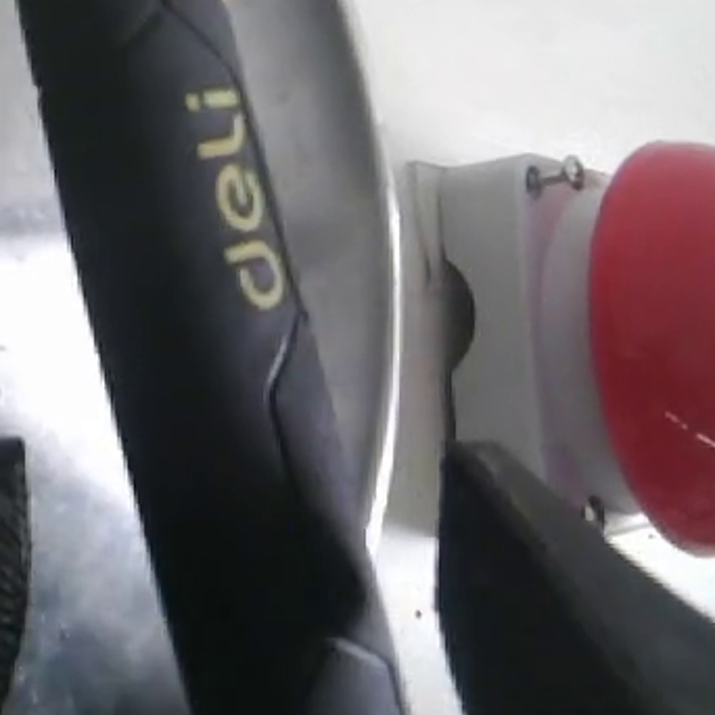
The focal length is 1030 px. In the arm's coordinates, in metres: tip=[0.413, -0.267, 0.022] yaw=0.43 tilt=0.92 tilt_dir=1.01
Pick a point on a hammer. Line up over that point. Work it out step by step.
Hammer: at (197, 247)
Spot straight below the gripper: (45, 482)
Gap right in the image ≈ -0.024 m (measured parallel to the ground, though from here the point appears right of the landing spot)
Gap up in the image ≈ 0.029 m
Image right, in the arm's axes = (cos(yaw), sin(yaw)) = (cos(0.43), sin(0.43)) = (0.909, 0.417)
Image up, in the arm's axes = (-sin(yaw), cos(yaw)) = (-0.417, 0.909)
Move = gap right × image right + gap up × image up = -0.024 × (0.909, 0.417) + 0.029 × (-0.417, 0.909) = (-0.034, 0.016) m
New position = tip + move = (0.413, -0.267) + (-0.034, 0.016) = (0.379, -0.251) m
Distance to move = √((-0.034)² + 0.016²) = 0.038 m
Lined up to begin with (within 0.02 m)? 0.038 ≥ 0.02, so no
